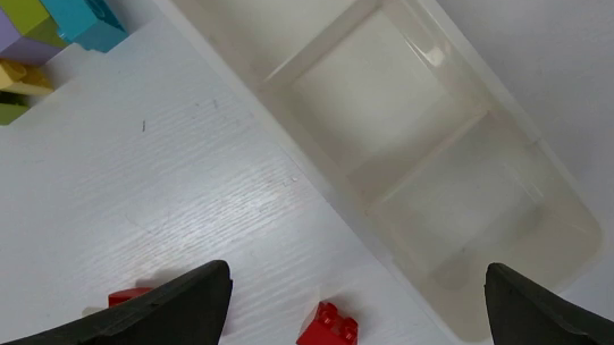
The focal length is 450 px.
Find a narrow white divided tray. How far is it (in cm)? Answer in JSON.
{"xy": [377, 94], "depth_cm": 26.5}
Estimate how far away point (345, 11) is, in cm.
22.5
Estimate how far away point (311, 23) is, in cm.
25.9
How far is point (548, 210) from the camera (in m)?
0.270
